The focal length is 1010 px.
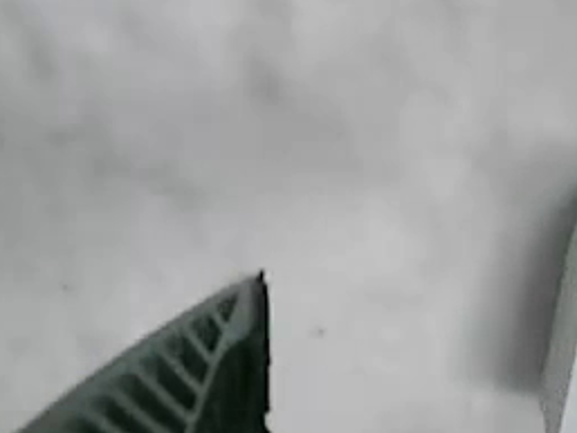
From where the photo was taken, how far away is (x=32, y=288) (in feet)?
0.665

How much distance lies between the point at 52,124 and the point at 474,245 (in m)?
0.082

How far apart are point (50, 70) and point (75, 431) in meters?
0.105

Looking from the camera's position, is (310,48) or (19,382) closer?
(310,48)

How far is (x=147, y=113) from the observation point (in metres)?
0.190

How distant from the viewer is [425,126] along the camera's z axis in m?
0.182

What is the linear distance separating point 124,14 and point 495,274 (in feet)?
0.274

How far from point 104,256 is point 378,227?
0.053 m

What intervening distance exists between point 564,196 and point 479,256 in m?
0.019

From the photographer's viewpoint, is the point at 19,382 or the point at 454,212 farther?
the point at 19,382

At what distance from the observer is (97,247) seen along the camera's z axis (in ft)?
0.651

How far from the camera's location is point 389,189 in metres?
0.187

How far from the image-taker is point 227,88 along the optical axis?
0.186m

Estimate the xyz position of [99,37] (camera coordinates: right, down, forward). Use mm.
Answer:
(-35, -33, 187)

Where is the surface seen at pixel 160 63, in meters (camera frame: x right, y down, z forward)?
(-0.024, -0.028, 0.187)

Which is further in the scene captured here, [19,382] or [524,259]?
[19,382]

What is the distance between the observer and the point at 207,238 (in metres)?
0.195

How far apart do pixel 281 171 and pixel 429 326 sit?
0.041 metres

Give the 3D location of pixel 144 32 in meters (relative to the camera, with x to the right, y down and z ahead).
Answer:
(-0.026, -0.034, 0.186)

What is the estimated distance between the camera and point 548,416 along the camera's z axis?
180mm

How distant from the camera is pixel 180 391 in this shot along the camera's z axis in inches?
4.30
